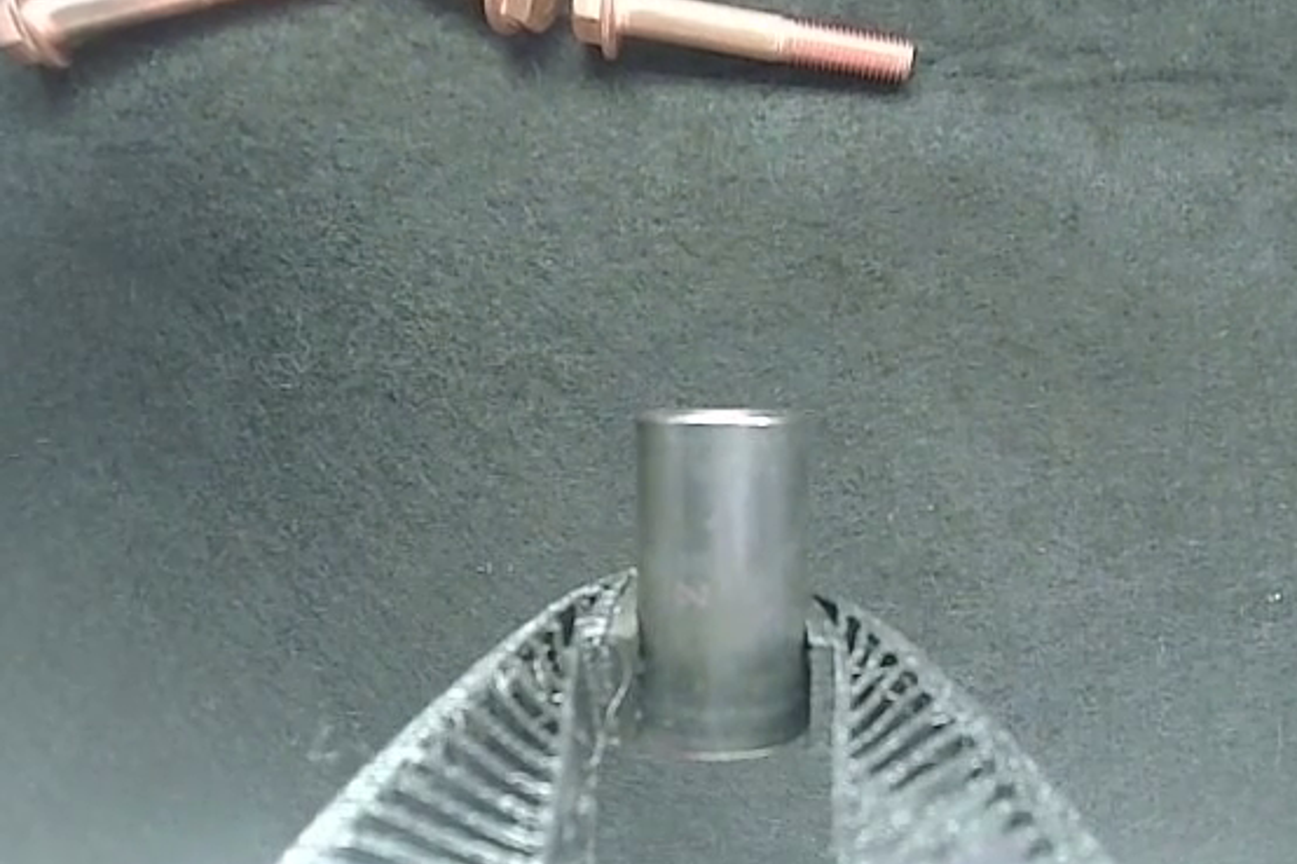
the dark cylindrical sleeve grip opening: 1.8 centimetres.
